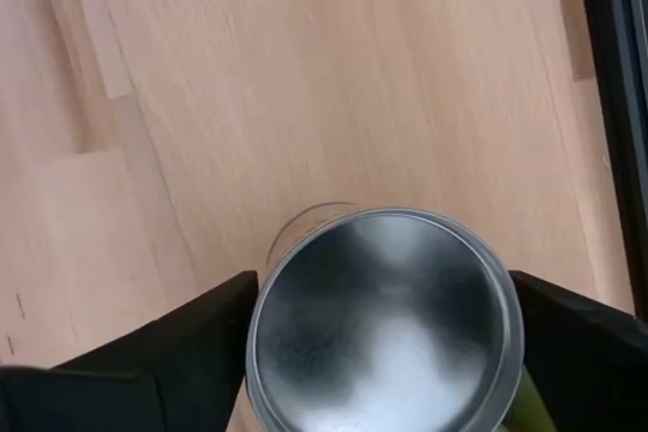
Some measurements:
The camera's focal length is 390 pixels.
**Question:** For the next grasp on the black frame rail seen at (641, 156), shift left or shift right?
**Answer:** right

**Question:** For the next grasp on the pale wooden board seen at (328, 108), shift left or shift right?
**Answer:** left

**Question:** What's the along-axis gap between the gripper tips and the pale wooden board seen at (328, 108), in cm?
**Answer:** about 9.6 cm

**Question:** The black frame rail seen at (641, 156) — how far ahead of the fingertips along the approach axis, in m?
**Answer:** about 0.144 m

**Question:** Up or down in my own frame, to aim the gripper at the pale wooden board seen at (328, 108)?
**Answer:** up

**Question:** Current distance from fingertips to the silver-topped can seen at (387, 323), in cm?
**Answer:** about 1.4 cm

